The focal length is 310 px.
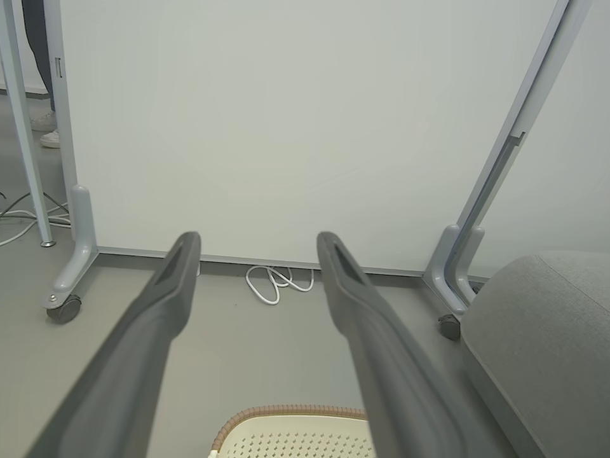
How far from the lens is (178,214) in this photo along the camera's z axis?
2.364 feet

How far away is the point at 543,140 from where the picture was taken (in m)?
0.789

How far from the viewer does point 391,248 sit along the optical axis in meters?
0.883

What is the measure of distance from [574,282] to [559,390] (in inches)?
6.50

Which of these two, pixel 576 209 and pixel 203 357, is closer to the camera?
pixel 203 357

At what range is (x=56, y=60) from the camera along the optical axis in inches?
20.05

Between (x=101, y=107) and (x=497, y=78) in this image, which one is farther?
(x=497, y=78)

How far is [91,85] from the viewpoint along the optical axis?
552 mm

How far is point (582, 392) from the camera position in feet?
1.467

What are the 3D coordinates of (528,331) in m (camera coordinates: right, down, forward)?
(0.364, 0.167, 0.540)

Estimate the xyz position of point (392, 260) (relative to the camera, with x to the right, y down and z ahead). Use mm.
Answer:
(244, 88, 906)

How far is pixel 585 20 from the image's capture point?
2.152ft

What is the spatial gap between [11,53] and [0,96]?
2168mm

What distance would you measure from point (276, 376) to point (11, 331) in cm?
55.0

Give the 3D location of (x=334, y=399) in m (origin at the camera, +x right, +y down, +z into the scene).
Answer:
(0.057, 0.331, 0.618)

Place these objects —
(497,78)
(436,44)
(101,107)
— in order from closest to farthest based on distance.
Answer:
1. (101,107)
2. (436,44)
3. (497,78)

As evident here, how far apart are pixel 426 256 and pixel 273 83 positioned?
0.629 m

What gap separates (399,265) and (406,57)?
536mm

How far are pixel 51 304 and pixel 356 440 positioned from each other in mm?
615

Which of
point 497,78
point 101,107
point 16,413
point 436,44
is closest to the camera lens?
point 16,413

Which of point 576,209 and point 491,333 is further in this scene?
point 576,209

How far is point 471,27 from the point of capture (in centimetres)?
63.0

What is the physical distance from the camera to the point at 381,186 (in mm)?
778
